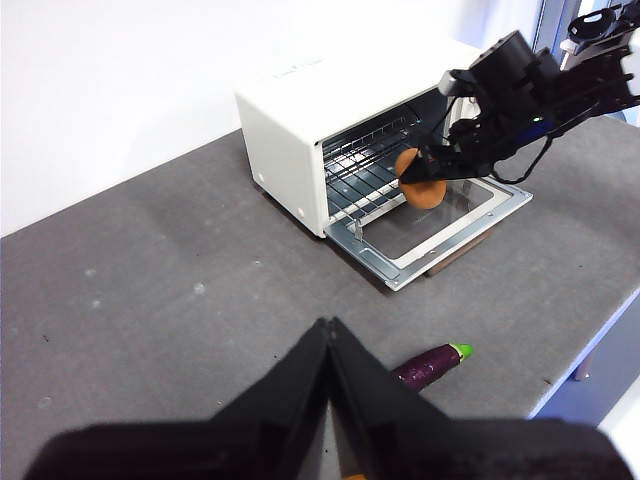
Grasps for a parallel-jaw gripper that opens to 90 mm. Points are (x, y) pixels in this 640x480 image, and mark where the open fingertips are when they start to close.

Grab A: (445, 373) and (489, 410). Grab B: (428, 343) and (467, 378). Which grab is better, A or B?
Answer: B

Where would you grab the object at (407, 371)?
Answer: [[422, 350], [453, 383]]

